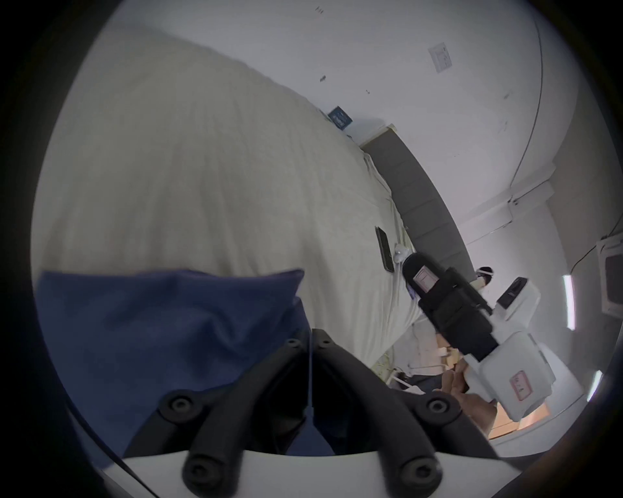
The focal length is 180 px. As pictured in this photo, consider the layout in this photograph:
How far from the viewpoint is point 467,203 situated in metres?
2.903

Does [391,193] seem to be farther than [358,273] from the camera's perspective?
Yes

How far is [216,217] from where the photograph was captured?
188 mm

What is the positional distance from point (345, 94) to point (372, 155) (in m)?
0.459

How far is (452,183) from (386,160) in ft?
6.410

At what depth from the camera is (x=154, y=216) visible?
0.431 feet

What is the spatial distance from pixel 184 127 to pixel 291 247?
245mm

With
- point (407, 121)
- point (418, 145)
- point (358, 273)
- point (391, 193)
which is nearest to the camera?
point (358, 273)

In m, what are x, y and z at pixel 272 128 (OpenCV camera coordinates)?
(-0.093, -0.286, 0.367)

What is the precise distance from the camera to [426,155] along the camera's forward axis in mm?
1508

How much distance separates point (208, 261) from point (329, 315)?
189mm

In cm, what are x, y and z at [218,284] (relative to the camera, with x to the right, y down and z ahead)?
(-8.3, 3.1, 14.9)

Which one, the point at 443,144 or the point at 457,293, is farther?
the point at 443,144

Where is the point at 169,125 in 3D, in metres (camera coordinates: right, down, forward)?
(-0.196, -0.172, 0.165)

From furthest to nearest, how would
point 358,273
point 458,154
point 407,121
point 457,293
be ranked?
1. point 458,154
2. point 407,121
3. point 358,273
4. point 457,293

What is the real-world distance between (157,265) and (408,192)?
1132 millimetres

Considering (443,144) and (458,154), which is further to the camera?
(458,154)

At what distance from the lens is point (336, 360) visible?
72mm

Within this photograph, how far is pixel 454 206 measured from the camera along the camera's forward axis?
292.4 cm

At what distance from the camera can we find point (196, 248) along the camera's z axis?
0.158 meters

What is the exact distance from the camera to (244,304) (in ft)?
0.530

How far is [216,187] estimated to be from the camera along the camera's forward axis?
200mm

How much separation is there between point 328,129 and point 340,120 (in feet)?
1.470
